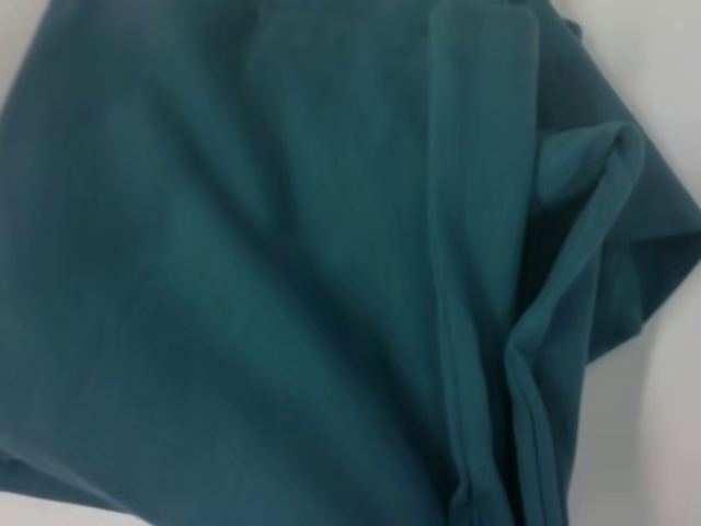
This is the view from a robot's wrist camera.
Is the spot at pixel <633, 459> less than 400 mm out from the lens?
yes
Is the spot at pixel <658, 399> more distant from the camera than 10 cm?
yes
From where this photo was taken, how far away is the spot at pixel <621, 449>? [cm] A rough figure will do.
24 cm
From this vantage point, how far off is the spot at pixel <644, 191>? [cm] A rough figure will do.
26 cm
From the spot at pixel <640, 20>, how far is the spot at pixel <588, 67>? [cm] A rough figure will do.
3 cm
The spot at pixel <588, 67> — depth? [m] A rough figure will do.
0.28 m
